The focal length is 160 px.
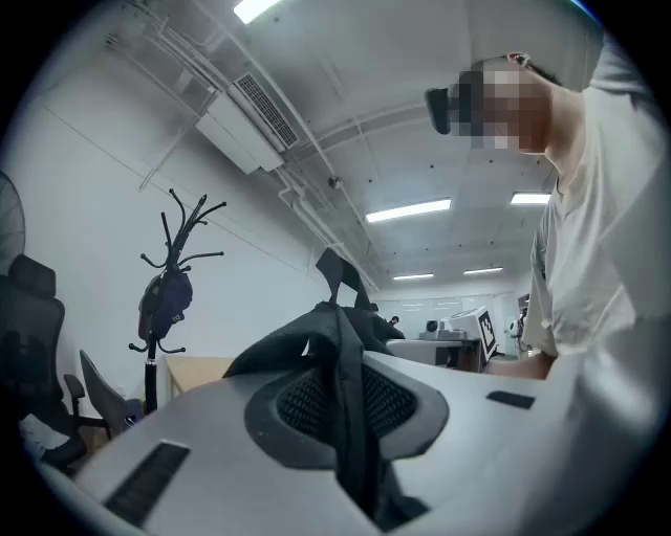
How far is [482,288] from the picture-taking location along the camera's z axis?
4549 mm

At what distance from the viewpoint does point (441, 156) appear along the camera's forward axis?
1899 mm

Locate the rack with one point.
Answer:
[180,243]

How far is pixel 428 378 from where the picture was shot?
6.0cm

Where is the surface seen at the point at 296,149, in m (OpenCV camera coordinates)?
(-0.532, -1.563, 1.728)

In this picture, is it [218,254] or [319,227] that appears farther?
[319,227]

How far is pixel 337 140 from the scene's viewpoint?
71.22 inches

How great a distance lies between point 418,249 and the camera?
444.0cm

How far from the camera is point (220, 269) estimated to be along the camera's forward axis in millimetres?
1516

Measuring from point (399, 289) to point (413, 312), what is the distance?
984 millimetres

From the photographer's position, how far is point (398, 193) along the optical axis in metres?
2.72

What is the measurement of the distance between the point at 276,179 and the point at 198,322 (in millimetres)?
2270

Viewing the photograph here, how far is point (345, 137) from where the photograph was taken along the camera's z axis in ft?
5.80

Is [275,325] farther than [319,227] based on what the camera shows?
No

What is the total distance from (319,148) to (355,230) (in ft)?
8.57

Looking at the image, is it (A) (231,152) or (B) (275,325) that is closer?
(A) (231,152)

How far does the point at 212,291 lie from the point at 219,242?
549 millimetres

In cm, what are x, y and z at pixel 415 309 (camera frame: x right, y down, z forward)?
(284.3, 146.4, 529.1)
